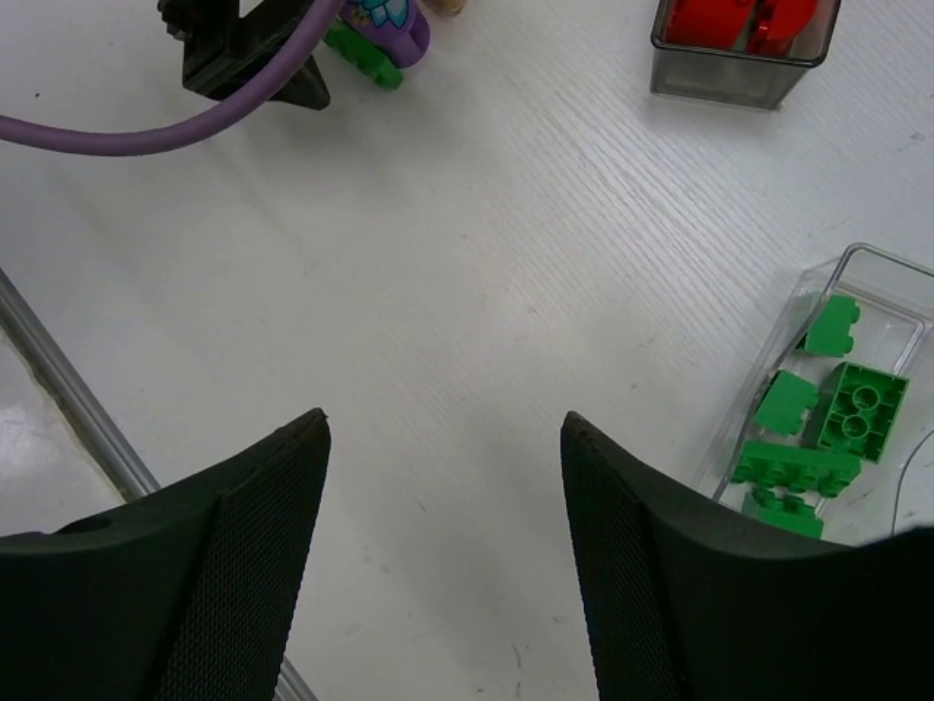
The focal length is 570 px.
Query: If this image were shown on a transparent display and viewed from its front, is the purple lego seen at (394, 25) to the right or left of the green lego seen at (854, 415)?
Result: Left
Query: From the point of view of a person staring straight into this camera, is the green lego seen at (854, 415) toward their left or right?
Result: Left
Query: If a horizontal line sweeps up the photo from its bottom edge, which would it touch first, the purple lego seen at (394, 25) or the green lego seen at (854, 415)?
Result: The green lego
